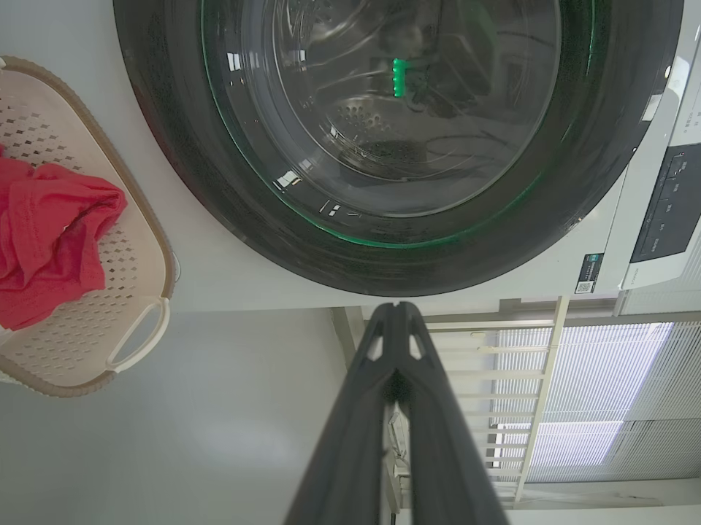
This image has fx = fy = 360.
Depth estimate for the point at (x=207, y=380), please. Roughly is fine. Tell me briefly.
I'd estimate 832 mm.
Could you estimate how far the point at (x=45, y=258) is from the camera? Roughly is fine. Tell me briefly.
Roughly 363 mm from the viewpoint.
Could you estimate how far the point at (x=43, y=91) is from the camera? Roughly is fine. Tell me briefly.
394 mm or so.
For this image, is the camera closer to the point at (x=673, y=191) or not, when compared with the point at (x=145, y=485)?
yes
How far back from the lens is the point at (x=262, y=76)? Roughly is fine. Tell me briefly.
The camera is 407 mm from the point at (x=262, y=76).
